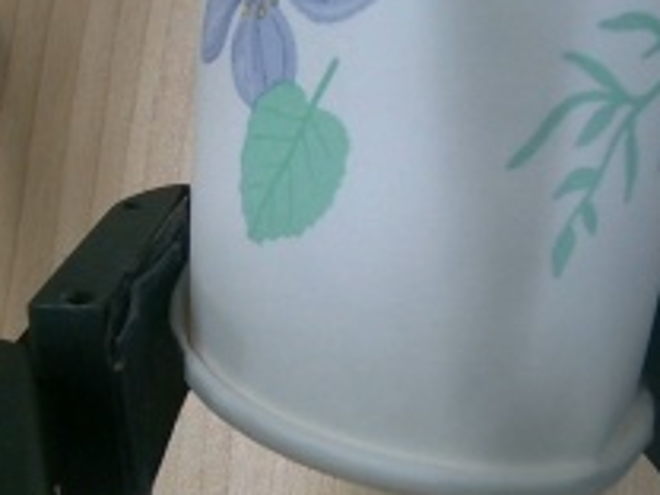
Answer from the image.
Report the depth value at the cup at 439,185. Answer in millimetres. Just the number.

58

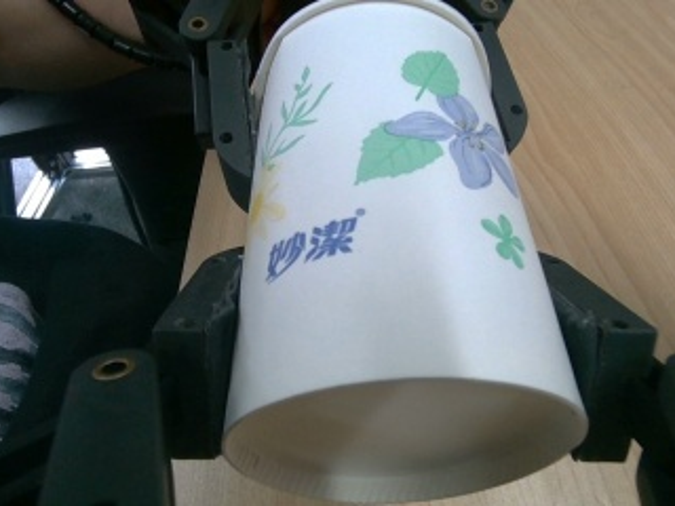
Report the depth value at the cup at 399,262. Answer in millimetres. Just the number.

62

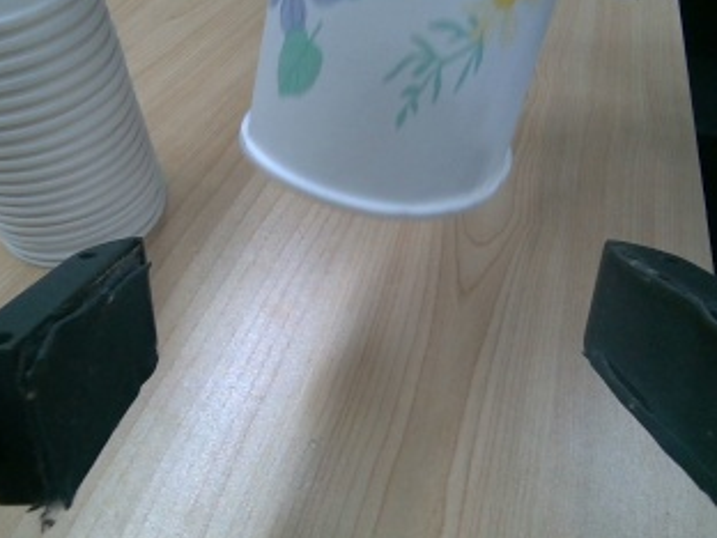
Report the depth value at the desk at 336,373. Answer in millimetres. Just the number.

180

